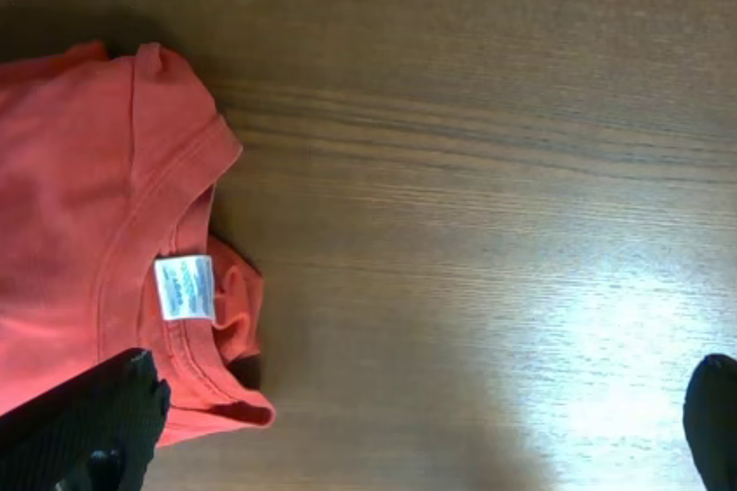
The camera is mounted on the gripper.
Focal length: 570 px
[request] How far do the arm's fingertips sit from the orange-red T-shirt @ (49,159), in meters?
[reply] 0.246 m
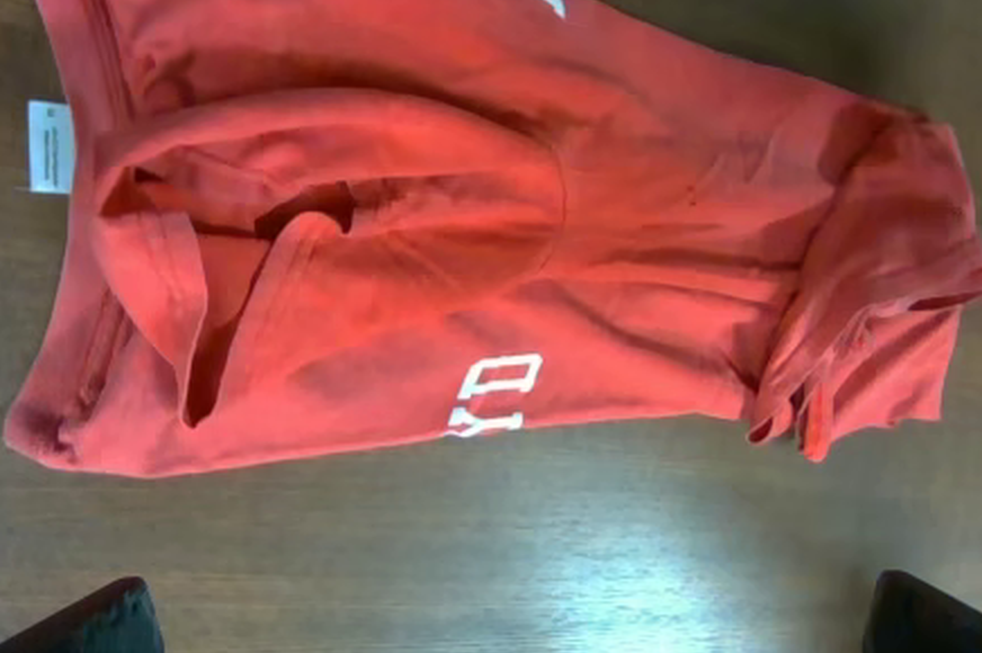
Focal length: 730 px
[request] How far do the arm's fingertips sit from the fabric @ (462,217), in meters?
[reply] 0.247 m
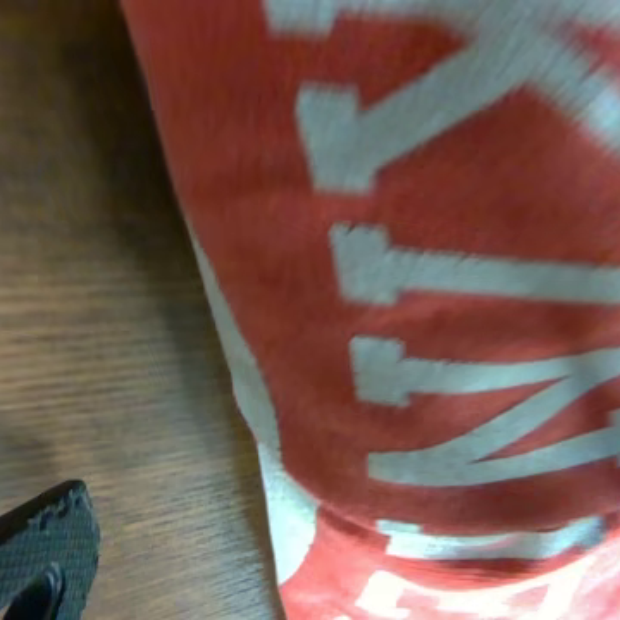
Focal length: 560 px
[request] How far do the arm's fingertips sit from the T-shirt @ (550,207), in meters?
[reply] 0.061 m
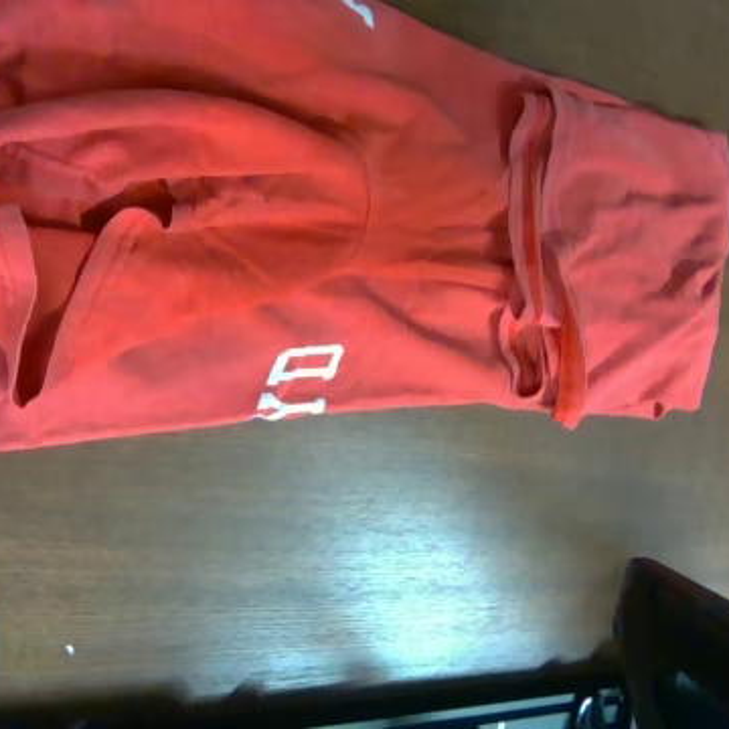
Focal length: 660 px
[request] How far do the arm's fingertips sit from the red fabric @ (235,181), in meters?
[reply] 0.232 m
